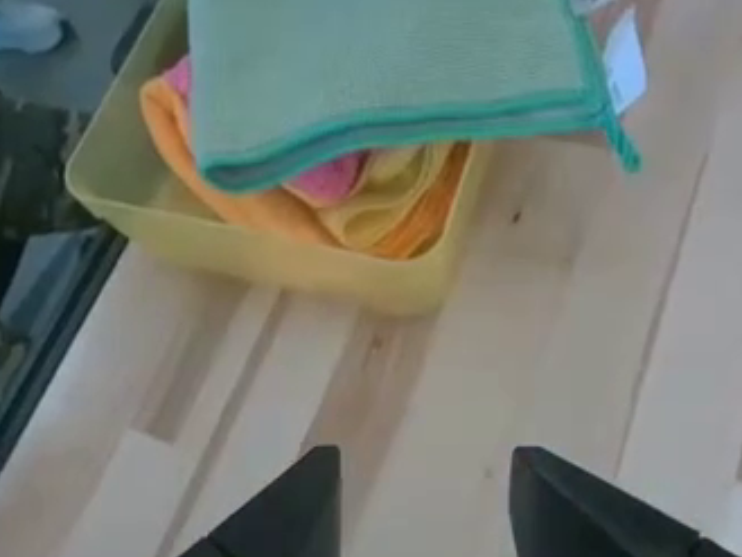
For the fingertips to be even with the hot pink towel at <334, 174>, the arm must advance 23 cm.
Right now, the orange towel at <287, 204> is 26 cm from the gripper tips.
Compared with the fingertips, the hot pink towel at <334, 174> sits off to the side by 2 cm left.
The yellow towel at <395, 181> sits 24 cm from the gripper's fingertips.
